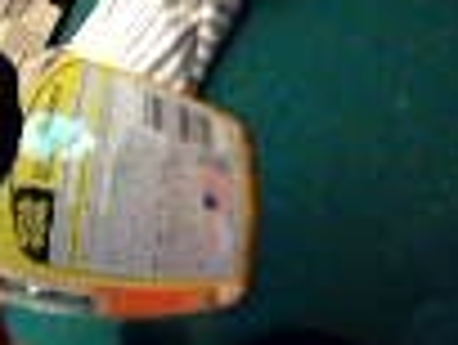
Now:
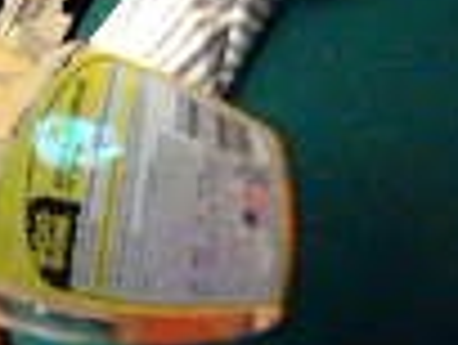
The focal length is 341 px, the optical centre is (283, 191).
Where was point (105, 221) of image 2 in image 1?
[78, 206]
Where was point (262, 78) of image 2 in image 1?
[229, 72]
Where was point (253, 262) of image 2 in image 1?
[213, 240]
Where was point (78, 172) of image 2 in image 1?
[54, 164]
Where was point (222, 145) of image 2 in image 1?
[184, 136]
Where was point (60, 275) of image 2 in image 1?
[40, 252]
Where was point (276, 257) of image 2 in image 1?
[235, 236]
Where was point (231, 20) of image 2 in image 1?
[201, 17]
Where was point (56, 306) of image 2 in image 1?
[41, 284]
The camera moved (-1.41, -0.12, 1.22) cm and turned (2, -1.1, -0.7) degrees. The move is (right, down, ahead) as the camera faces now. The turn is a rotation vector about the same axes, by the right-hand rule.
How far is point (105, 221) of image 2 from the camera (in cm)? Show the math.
In image 1: (78, 206)
Lens distortion: too large to triangulate
Estimated depth ~ 8.1 cm
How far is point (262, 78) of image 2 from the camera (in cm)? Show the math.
In image 1: (229, 72)
Lens distortion: too large to triangulate
Estimated depth ~ 18.3 cm
